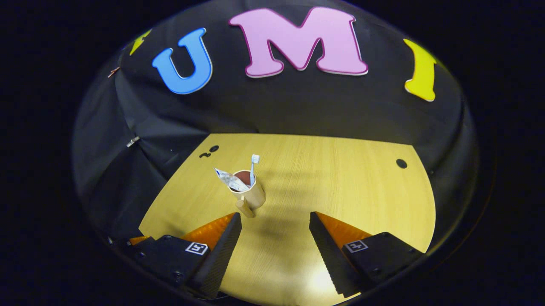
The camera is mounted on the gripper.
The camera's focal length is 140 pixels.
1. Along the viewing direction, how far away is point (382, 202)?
about 27.8 centimeters
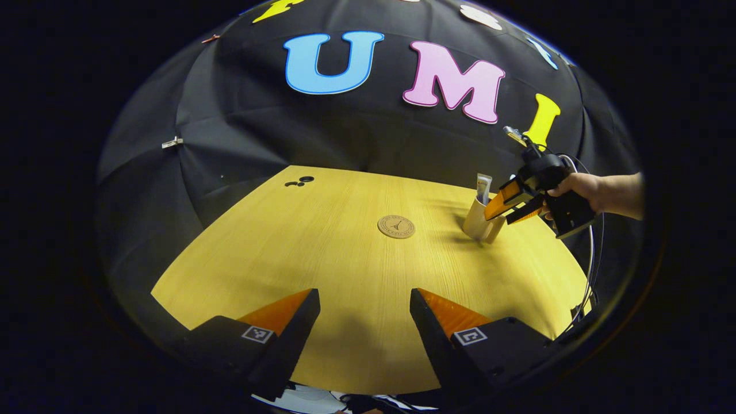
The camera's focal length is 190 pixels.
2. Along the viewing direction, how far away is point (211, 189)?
about 52.2 centimeters
